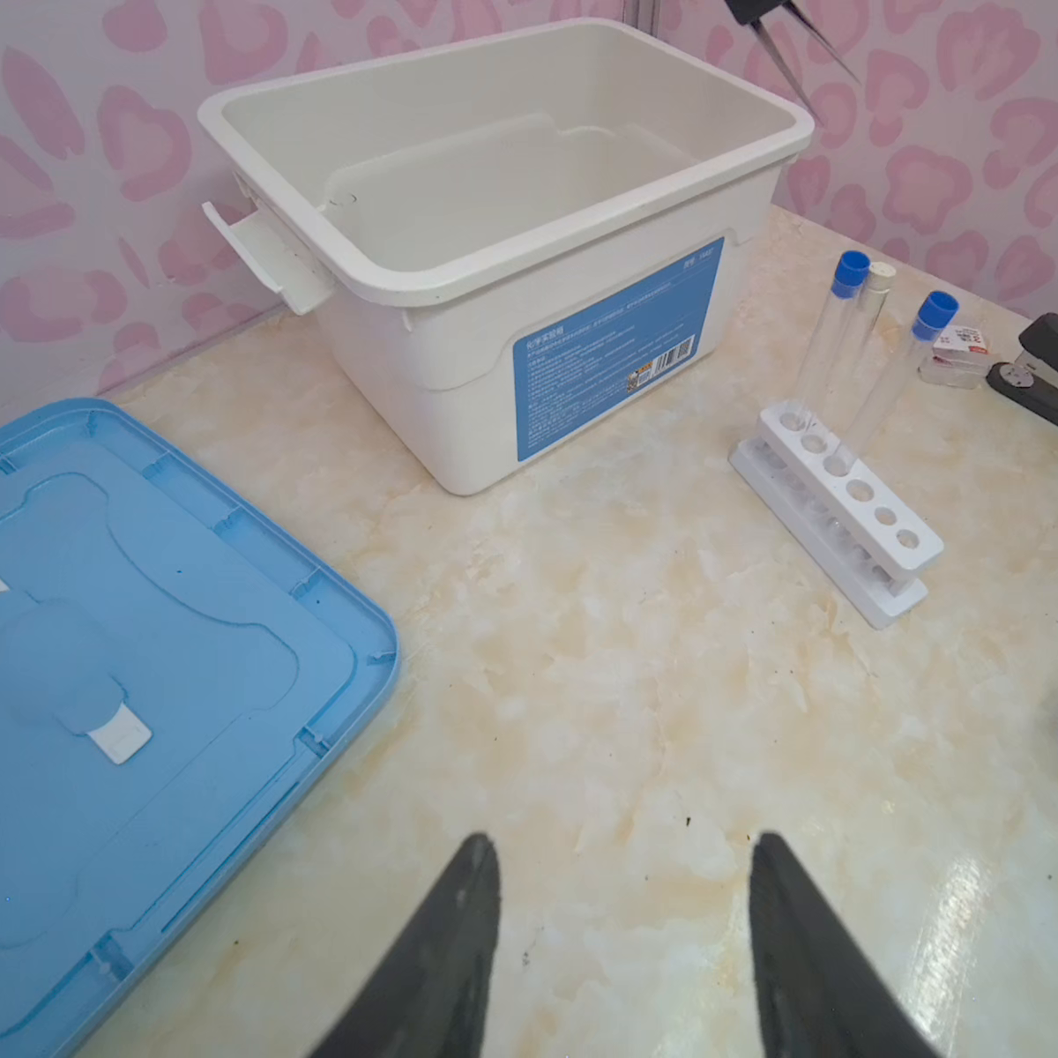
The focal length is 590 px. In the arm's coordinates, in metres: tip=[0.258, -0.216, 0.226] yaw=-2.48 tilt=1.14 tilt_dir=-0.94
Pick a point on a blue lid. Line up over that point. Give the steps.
Blue lid: at (25, 659)
Where the gripper would land: (582, 974)
Error right in the picture: about -0.307 m
Error up in the picture: about 0.131 m
Picture right, in the arm's axes = (cos(yaw), sin(yaw)) = (cos(-2.48), sin(-2.48)) = (-0.789, -0.614)
Picture up, in the arm's axes = (-sin(yaw), cos(yaw)) = (0.614, -0.789)
Move = error right * picture right + error up * picture up = -0.307 * (-0.789, -0.614) + 0.131 * (0.614, -0.789) = (0.323, 0.085) m
Target = tip + move = (0.258, -0.216) + (0.323, 0.085) = (0.581, -0.131) m
Distance to move = sqrt(0.323^2 + 0.085^2) = 0.334 m
Lined up before the move (within 0.02 m)? 0.334 >= 0.02, so no
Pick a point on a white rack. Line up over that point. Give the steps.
White rack: at (849, 512)
Where the gripper would land: (582, 974)
Error right in the picture: about 0.158 m
Error up in the picture: about 0.216 m
Picture right, in the arm's axes = (cos(yaw), sin(yaw)) = (cos(-2.48), sin(-2.48)) = (-0.789, -0.614)
Picture up, in the arm's axes = (-sin(yaw), cos(yaw)) = (0.614, -0.789)
Move = error right * picture right + error up * picture up = 0.158 * (-0.789, -0.614) + 0.216 * (0.614, -0.789) = (0.008, -0.267) m
Target = tip + move = (0.258, -0.216) + (0.008, -0.267) = (0.266, -0.483) m
Distance to move = sqrt(0.008^2 + (-0.267)^2) = 0.267 m
Lined up before the move (within 0.02 m)? 0.267 >= 0.02, so no
